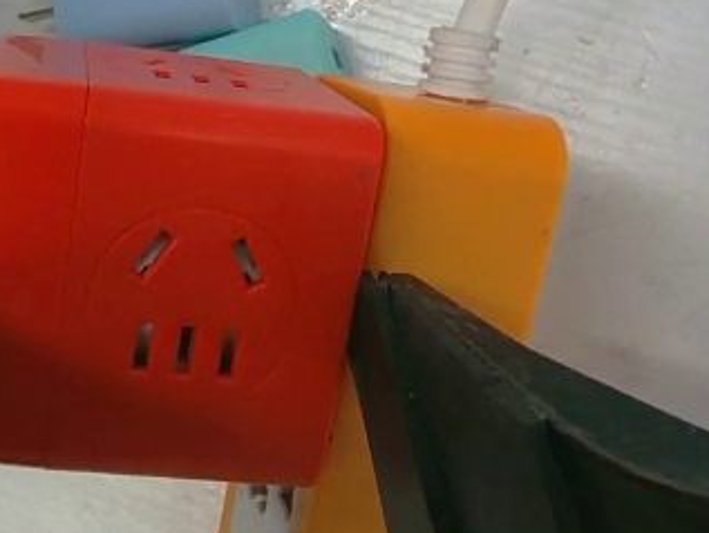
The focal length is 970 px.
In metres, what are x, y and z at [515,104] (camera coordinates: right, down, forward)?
(0.035, -0.036, 0.222)

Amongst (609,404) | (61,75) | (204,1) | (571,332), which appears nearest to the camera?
(609,404)

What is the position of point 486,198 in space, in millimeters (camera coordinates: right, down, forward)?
(19, -11, 153)

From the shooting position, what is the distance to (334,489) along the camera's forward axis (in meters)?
0.162

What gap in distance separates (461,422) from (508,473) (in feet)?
0.045

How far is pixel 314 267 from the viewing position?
0.470ft

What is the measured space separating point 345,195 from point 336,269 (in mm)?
11

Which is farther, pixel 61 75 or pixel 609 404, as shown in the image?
pixel 61 75

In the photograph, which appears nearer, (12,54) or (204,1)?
(12,54)

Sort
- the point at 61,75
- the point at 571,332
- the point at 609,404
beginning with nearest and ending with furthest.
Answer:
the point at 609,404, the point at 61,75, the point at 571,332

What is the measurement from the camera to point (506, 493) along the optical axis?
9.1cm

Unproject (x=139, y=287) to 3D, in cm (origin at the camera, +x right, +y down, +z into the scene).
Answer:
(-3.1, 0.3, 13.7)

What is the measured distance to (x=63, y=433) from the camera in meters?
0.140

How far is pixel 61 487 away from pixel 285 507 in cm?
10.0

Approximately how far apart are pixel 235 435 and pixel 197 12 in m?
0.099

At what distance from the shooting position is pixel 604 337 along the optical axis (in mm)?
223

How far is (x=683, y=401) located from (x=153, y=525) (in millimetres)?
125

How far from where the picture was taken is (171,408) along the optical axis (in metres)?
0.144

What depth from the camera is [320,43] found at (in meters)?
0.207

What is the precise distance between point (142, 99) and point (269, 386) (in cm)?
4.6

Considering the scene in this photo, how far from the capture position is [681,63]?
21.6 cm

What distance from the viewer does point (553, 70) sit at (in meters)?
0.220
